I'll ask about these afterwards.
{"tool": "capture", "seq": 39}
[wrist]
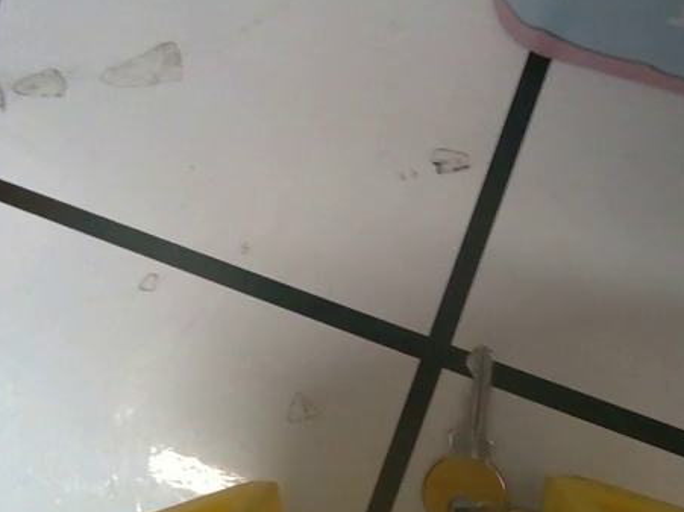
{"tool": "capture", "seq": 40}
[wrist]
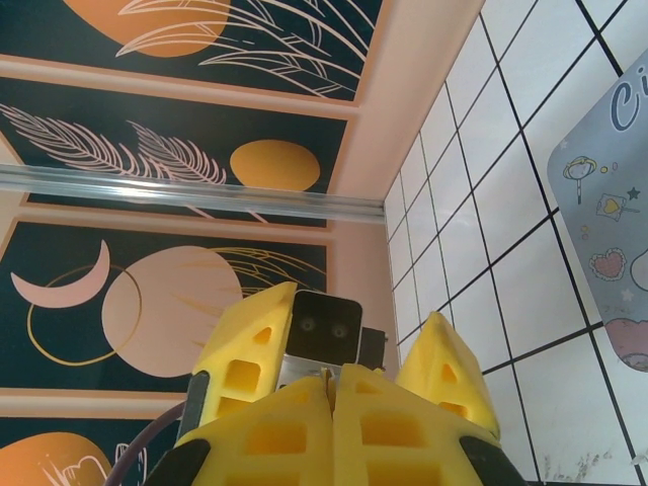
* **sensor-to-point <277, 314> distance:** 124 mm
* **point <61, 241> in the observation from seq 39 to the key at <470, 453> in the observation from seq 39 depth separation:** 20 mm
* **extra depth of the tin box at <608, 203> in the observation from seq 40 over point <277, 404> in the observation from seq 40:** 119 mm
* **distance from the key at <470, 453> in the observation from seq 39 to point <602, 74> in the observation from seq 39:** 64 mm
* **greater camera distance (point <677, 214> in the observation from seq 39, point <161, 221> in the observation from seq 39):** point <161, 221> in the observation from seq 39
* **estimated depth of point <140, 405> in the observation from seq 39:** 109 mm
